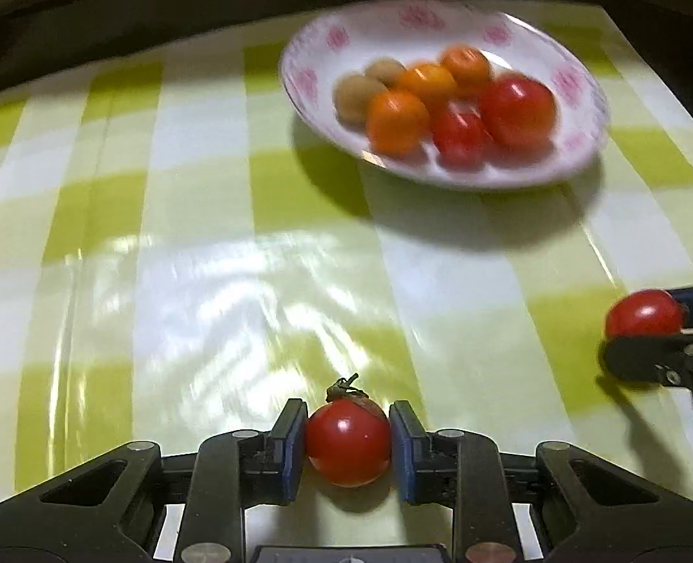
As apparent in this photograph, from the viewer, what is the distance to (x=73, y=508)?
0.064 meters

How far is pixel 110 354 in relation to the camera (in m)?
0.181

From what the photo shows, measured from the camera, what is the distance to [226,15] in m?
0.300

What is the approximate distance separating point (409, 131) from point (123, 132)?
16.8cm

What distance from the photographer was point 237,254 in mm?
211

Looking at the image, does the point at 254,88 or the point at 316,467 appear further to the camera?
the point at 254,88

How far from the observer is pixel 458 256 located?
8.36 inches

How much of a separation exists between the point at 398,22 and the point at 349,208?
0.506 ft

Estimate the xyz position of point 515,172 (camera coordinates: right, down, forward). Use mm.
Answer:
(84, -55, 227)

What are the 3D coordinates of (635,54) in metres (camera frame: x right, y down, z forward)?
(0.239, -0.192, 0.318)

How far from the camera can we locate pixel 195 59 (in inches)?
11.73

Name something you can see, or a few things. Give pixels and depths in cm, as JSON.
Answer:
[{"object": "table", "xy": [93, 252], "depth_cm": 21.0}, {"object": "round cherry tomato", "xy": [347, 441], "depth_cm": 13.3}]

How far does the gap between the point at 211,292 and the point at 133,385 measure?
0.168 feet

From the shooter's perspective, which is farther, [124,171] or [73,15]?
[73,15]

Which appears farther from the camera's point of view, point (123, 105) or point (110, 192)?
point (123, 105)

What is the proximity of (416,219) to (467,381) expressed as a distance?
0.081 meters

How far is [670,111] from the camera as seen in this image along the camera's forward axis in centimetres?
28.6

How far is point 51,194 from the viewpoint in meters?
0.231
